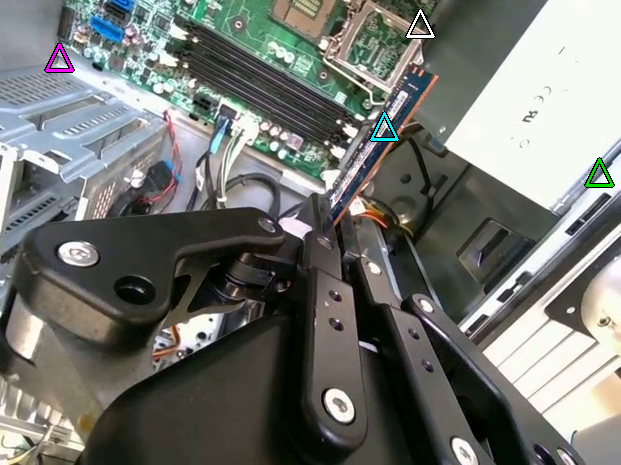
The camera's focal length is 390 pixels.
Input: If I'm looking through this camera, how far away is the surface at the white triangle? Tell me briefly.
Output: I'd estimate 29.2 cm.
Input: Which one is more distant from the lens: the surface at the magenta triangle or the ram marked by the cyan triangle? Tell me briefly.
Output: I think the surface at the magenta triangle.
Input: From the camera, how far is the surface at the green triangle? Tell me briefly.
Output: Depth: 20.0 cm.
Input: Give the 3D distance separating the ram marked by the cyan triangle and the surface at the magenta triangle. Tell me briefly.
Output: 31.1 cm or so.
